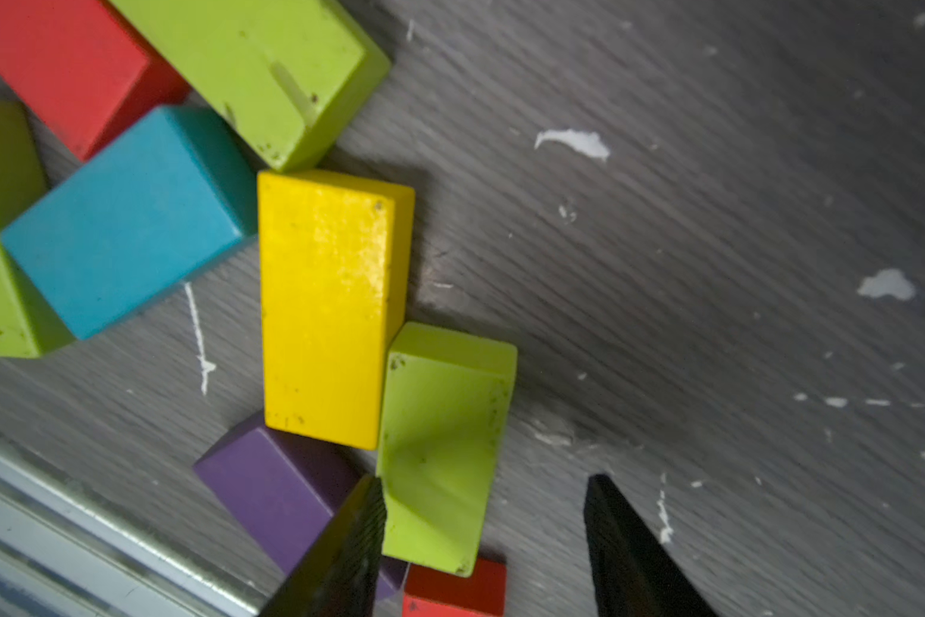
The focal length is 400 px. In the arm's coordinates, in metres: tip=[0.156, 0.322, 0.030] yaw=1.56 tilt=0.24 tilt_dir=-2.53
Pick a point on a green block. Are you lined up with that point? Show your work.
Green block: pixel (441, 443)
Going straight down, the gripper lands at: (495, 484)
Gap right in the image ≈ -0.013 m
Gap up in the image ≈ 0.010 m
Image right, in the arm's axes = (cos(yaw), sin(yaw)) = (cos(1.56), sin(1.56)) = (0.011, 1.000)
Image up, in the arm's axes = (-sin(yaw), cos(yaw)) = (-1.000, 0.011)
Move = gap right × image right + gap up × image up = -0.013 × (0.011, 1.000) + 0.010 × (-1.000, 0.011) = (-0.010, -0.013) m
New position = tip + move = (0.156, 0.322) + (-0.010, -0.013) = (0.146, 0.309) m
Distance to move = √((-0.010)² + (-0.013)²) = 0.016 m
Lined up (within 0.02 m)? 0.016 < 0.02, so yes
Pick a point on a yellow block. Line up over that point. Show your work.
Yellow block: pixel (327, 308)
Going straight down, the gripper lands at: (495, 484)
Gap right in the image ≈ -0.037 m
Gap up in the image ≈ 0.042 m
Image right, in the arm's axes = (cos(yaw), sin(yaw)) = (cos(1.56), sin(1.56)) = (0.011, 1.000)
Image up, in the arm's axes = (-sin(yaw), cos(yaw)) = (-1.000, 0.011)
Move = gap right × image right + gap up × image up = -0.037 × (0.011, 1.000) + 0.042 × (-1.000, 0.011) = (-0.042, -0.037) m
New position = tip + move = (0.156, 0.322) + (-0.042, -0.037) = (0.114, 0.285) m
Distance to move = √((-0.042)² + (-0.037)²) = 0.056 m
Lined up already (within 0.02 m)? 0.056 ≥ 0.02, so no
